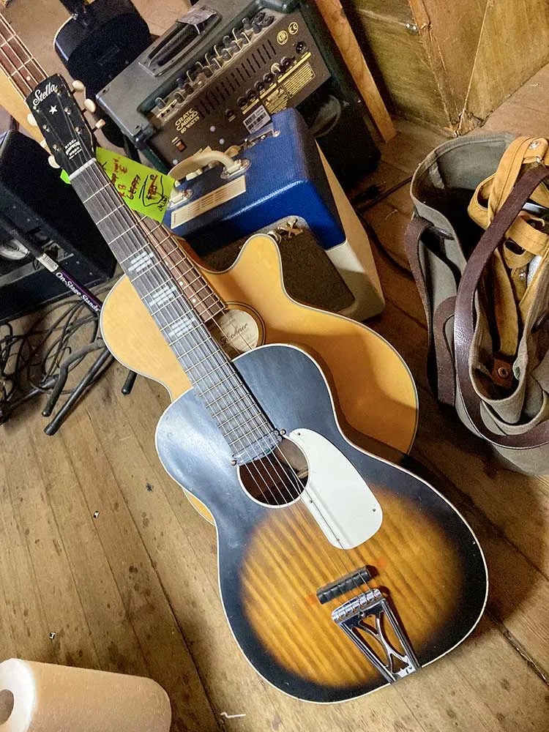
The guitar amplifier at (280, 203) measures thirty-two centimetres across.
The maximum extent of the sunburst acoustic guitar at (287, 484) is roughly ninety centimetres.
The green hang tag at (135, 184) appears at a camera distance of one hundred twenty-six centimetres.
